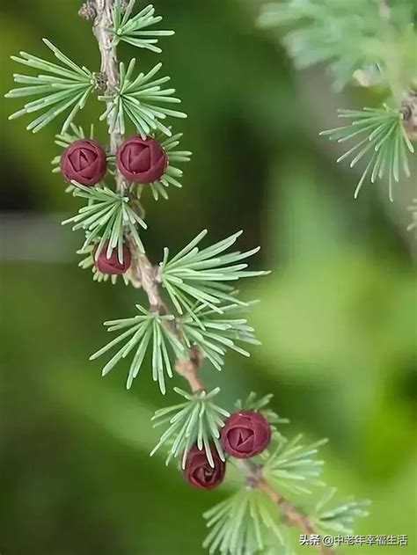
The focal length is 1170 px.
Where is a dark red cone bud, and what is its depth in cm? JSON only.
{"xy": [142, 160], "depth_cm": 23.4}
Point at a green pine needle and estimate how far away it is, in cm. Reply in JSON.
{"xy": [204, 274], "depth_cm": 24.5}
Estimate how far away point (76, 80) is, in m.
0.238
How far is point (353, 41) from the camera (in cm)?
27.2
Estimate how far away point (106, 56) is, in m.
0.239
